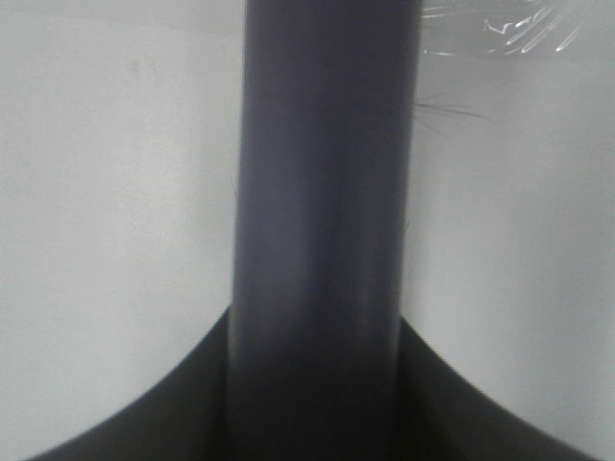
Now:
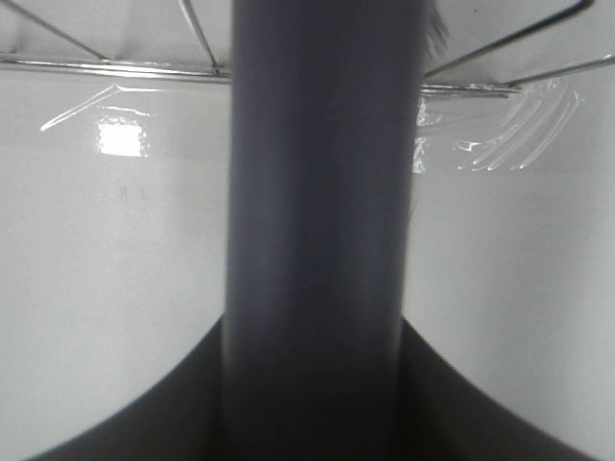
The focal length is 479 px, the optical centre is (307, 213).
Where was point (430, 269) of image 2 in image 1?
[456, 162]
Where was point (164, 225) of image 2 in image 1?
[176, 104]
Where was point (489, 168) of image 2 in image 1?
[525, 49]
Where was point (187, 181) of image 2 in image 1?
[201, 56]
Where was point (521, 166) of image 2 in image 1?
[558, 48]
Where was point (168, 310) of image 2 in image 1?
[179, 198]
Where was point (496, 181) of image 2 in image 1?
[529, 66]
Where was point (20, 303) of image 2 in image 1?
[27, 183]
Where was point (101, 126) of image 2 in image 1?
out of view
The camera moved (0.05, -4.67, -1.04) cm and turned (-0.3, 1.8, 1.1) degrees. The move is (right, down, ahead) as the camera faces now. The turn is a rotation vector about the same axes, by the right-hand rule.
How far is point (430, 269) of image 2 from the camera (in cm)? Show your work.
Same point in image 1: (456, 162)
Lens distortion: small
Corrected for the turn = (456, 162) rotated by (0.3, -1.8, -1.1) degrees = (439, 157)
Parallax in y = 157 - 269 = -112 px
Pixels from centre = 157 - 213 = -56 px
Depth = (focal length × move down - pixels from centre × move ahead) / parallax = (479 × (-4.67) - (-56) × (-1.04)) / (-112) = (-2236.93 - 58.24) / (-112) = -2295.17 / (-112) = 20.5 cm
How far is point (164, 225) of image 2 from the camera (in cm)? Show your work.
Same point in image 1: (176, 104)
Lens distortion: small
Corrected for the turn = (176, 104) rotated by (0.3, -1.8, -1.1) degrees = (157, 103)
Parallax in y = 103 - 225 = -122 px
Pixels from centre = 103 - 213 = -110 px
Depth = (focal length × move down - pixels from centre × move ahead) / parallax = (479 × (-4.67) - (-110) × (-1.04)) / (-122) = (-2236.93 - 114.4) / (-122) = -2351.33 / (-122) = 19.3 cm
